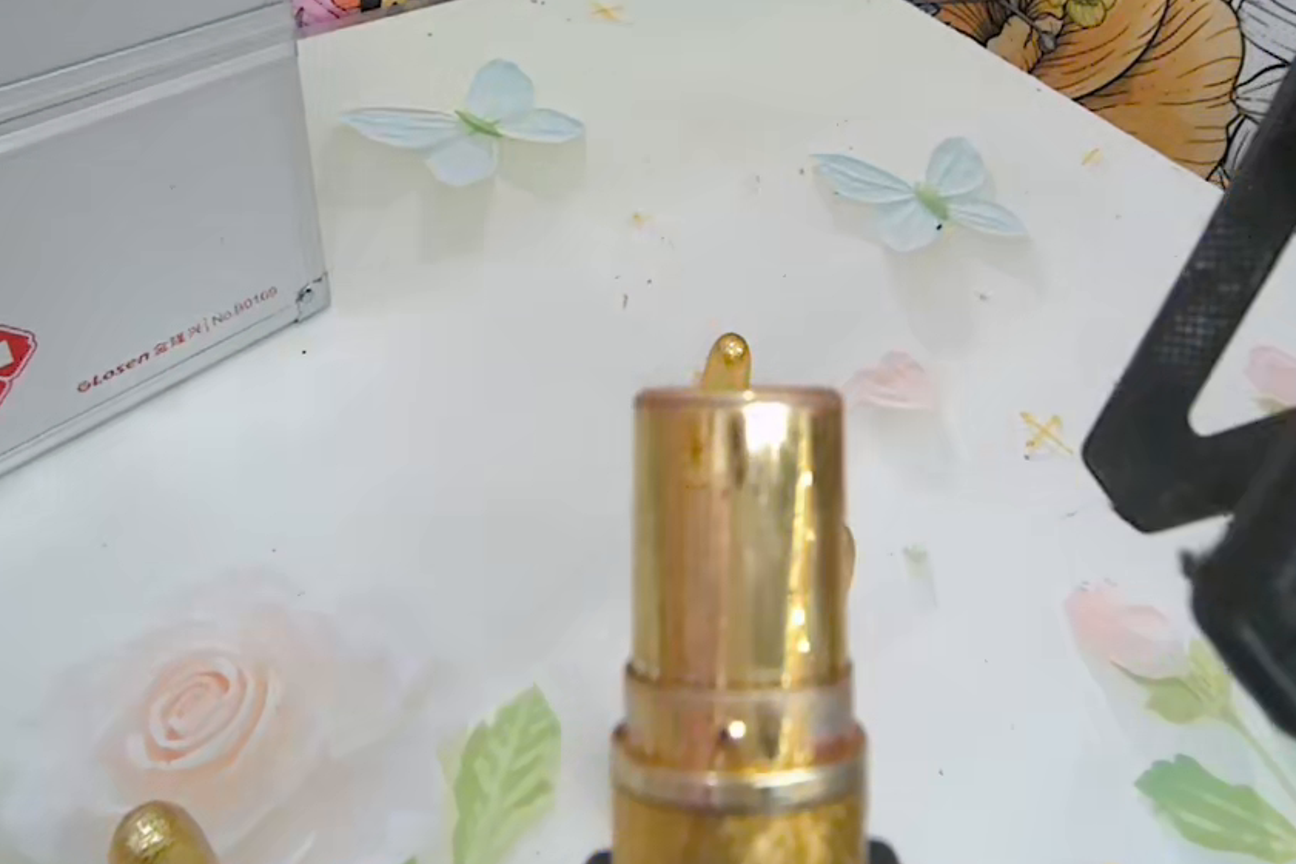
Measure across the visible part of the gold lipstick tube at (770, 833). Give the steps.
Physical size ≈ 1.8 cm
Opposite edges: (614, 833), (865, 833)
Apparent size = 865 − 614 = 251 px
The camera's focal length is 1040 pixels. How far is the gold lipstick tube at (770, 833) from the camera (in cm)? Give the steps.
Depth = focal length × physical size / apparent size = 1040 × 1.8 / 251 = 7.5 cm
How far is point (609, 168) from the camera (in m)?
0.540
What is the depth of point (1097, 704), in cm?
36.0
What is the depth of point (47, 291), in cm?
33.2
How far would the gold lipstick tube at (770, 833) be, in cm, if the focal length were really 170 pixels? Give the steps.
Depth = focal length × physical size / apparent size = 170 × 1.8 / 251 = 1.2 cm
